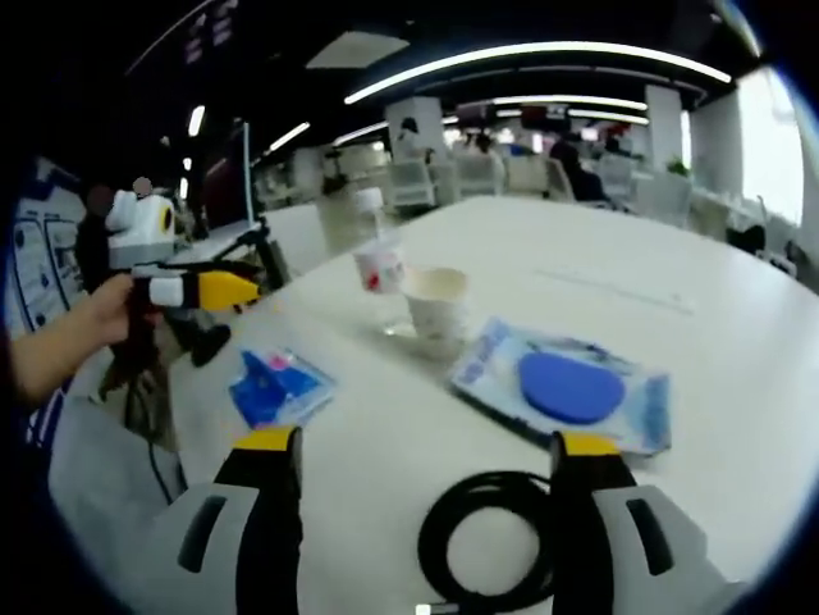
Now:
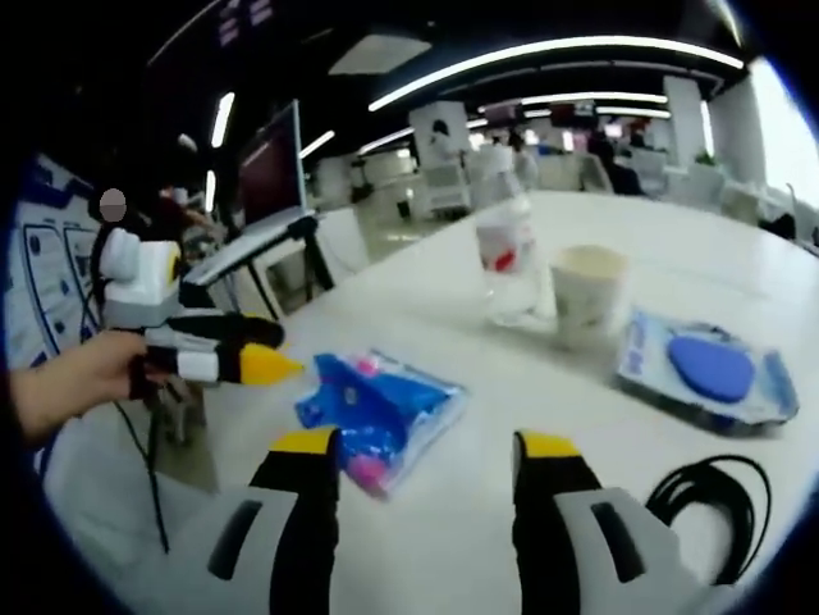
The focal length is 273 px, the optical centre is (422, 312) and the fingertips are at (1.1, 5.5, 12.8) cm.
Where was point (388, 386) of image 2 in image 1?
[286, 376]
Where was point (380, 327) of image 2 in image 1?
[297, 329]
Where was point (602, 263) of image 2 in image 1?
[446, 287]
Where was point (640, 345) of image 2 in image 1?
[485, 358]
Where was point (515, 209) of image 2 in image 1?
[381, 240]
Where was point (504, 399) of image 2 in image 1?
[364, 393]
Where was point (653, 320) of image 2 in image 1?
[514, 335]
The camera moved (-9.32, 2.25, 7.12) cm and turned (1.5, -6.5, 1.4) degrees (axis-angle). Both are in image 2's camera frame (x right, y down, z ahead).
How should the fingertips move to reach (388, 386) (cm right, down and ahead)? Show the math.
In image 1: (286, 376)
Lens distortion: too large to triangulate
Estimated depth ≈ 21.2 cm
Right of the camera ≈ -2.7 cm
Down from the camera ≈ 5.9 cm
Offset = (right, down, depth) - fingertips = (-2.7, 5.9, 21.2) - (1.1, 5.5, 12.8) = (-3.8, 0.4, 8.4) cm
Between the fingers? no
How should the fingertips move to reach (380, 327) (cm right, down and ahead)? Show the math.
In image 1: (297, 329)
Lens distortion: too large to triangulate
Estimated depth ≈ 33.7 cm
Right of the camera = (x - centre x) × depth / focal length = (380 - 422) × 33.7 / 273 = -5.2 cm
Down from the camera = (y - centre y) × depth / focal length = (327 - 312) × 33.7 / 273 = 1.9 cm
Offset = (right, down, depth) - fingertips = (-5.2, 1.9, 33.7) - (1.1, 5.5, 12.8) = (-6.3, -3.6, 20.9) cm
Between the fingers? no
